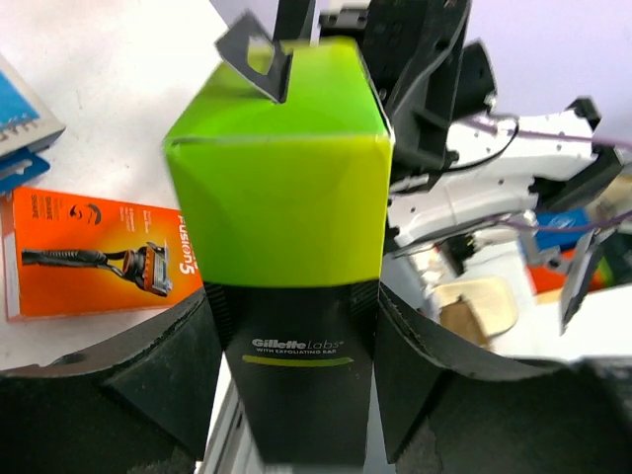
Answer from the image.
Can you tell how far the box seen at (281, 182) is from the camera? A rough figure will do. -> 10cm
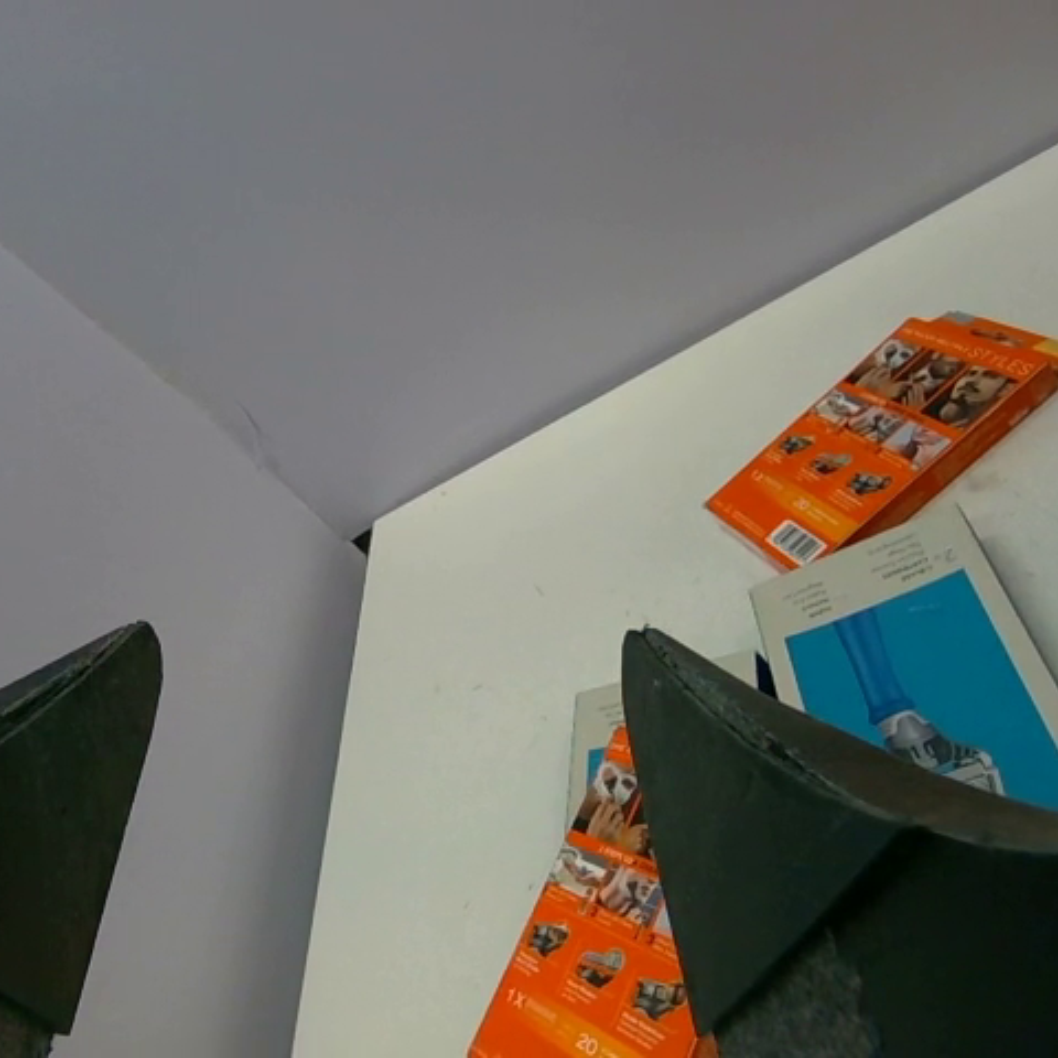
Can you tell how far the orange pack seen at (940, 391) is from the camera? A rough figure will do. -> 49cm
